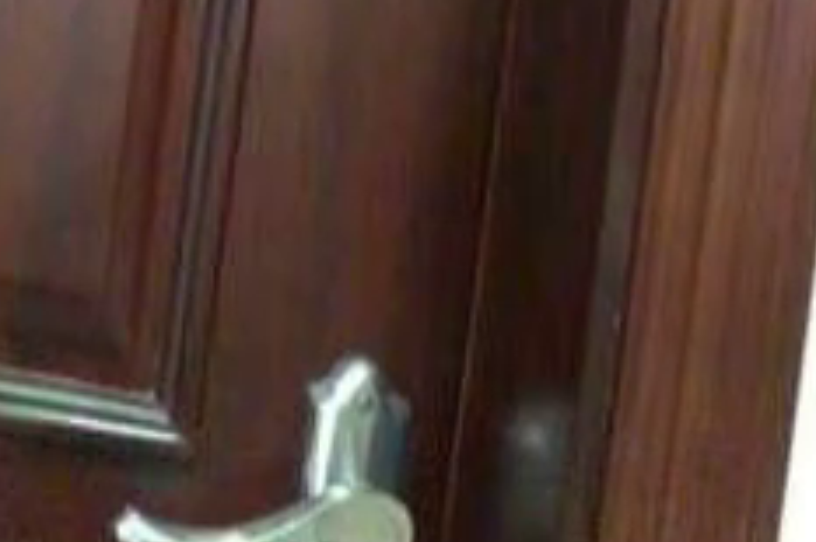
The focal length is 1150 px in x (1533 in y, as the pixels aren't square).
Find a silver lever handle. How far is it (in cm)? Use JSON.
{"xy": [358, 522], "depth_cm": 47.5}
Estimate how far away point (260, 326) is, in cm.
49.8
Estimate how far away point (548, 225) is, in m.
0.468
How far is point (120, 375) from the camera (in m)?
0.485
